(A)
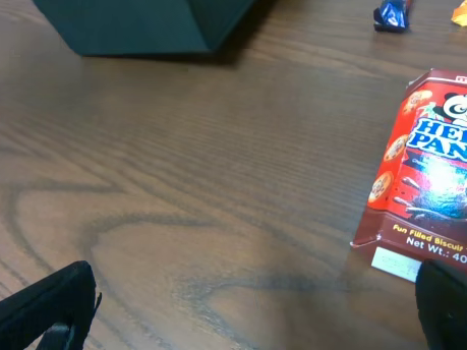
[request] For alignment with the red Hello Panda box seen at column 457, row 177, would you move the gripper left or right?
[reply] Right.
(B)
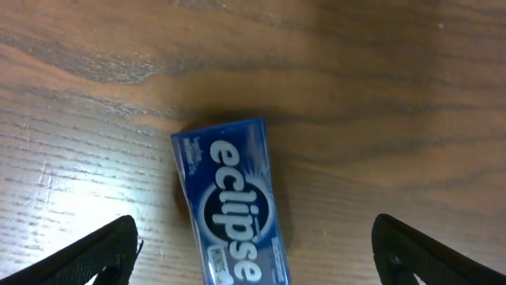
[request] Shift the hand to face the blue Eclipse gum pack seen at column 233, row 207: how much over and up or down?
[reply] 0.7 cm left; 0.2 cm up.
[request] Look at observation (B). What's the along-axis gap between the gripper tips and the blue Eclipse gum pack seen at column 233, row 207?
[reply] 1.3 cm.
